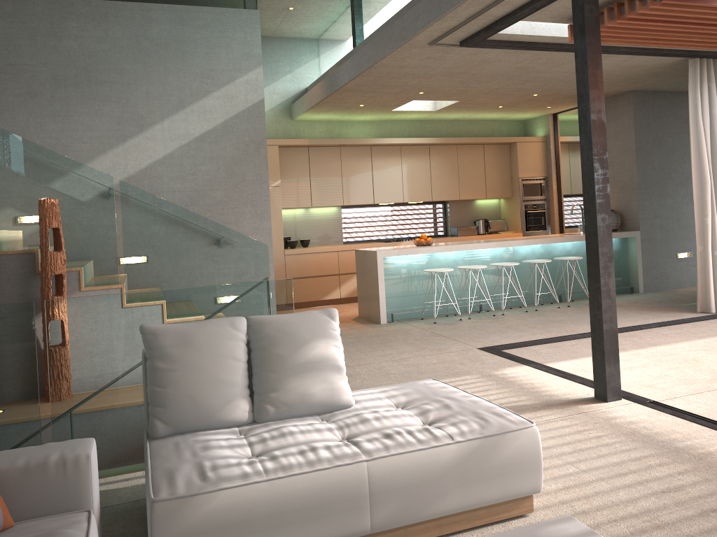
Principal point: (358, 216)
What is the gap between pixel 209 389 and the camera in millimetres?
2781

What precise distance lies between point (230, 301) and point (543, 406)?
2.17 meters

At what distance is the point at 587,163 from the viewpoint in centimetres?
415

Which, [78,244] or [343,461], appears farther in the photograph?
[78,244]

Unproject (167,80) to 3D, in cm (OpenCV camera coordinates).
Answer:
(-209, -149, 679)

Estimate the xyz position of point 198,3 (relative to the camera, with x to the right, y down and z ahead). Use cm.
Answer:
(-179, -240, 693)

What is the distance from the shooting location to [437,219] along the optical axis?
11.0 meters

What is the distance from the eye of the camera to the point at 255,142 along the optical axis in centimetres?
710

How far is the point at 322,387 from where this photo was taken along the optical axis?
2.94 meters

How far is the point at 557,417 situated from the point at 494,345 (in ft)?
7.15

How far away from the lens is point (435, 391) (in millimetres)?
3183

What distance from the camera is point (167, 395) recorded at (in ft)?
8.95

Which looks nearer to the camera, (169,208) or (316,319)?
(316,319)

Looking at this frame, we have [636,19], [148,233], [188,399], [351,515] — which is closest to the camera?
[351,515]

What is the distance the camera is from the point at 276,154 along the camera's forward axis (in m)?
9.26

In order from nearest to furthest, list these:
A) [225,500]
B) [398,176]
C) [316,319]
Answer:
[225,500] < [316,319] < [398,176]

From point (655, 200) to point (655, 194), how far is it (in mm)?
83

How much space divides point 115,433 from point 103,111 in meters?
4.19

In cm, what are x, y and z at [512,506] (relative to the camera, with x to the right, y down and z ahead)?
(65, 122, 261)

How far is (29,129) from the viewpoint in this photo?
632cm

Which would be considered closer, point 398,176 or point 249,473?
point 249,473

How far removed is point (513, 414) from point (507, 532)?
30.1 inches

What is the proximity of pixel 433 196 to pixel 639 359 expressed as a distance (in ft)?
17.9
